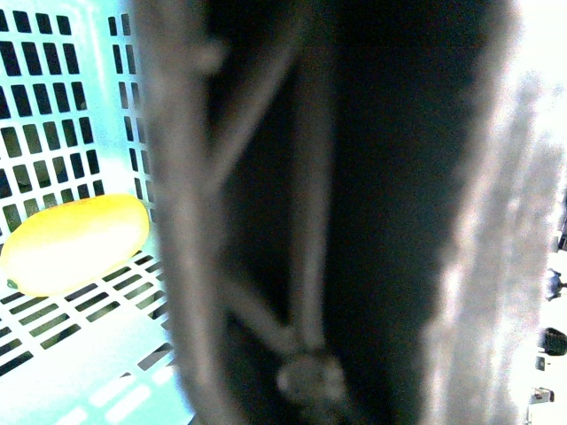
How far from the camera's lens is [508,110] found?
0.071 metres

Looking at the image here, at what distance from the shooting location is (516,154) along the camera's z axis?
0.074 metres

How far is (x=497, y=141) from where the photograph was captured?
0.236ft

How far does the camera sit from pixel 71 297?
264mm

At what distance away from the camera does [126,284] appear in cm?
28.4

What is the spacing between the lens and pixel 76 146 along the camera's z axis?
0.933ft

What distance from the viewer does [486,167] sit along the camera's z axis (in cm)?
7.3

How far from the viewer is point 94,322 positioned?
25.0 cm

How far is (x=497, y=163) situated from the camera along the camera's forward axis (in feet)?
0.240
